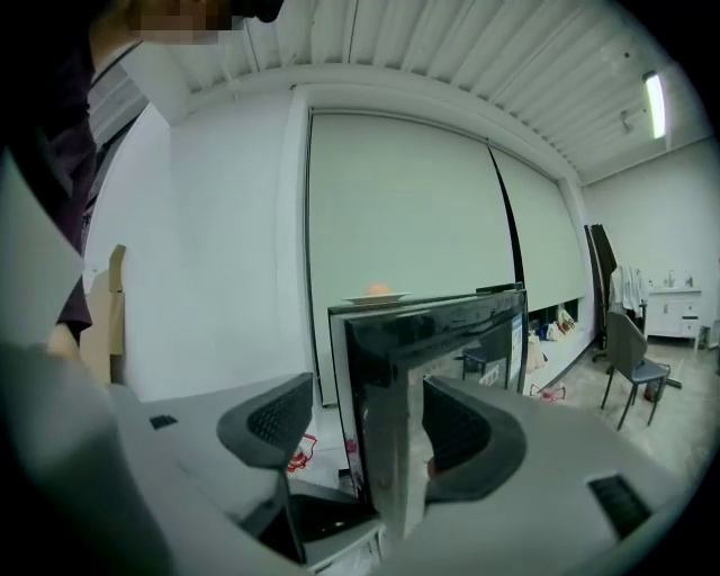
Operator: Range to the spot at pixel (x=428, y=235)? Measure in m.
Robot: 1.044 m
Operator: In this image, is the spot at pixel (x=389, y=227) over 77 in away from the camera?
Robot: no
